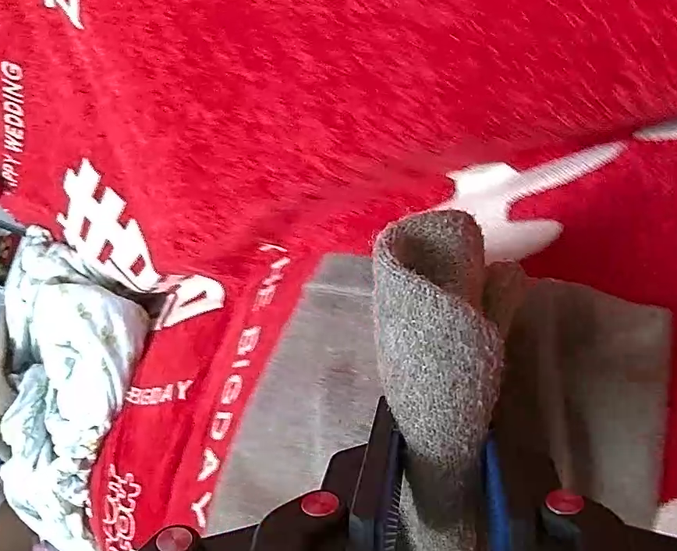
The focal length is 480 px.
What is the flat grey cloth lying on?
The red blanket
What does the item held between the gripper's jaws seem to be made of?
Soft knitted fabric
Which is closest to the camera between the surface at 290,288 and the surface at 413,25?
surface at 413,25
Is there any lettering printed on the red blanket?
Yes, the red blanket has white lettering printed on it.
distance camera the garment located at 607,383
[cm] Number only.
14.5
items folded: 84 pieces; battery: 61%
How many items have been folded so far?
84 pieces
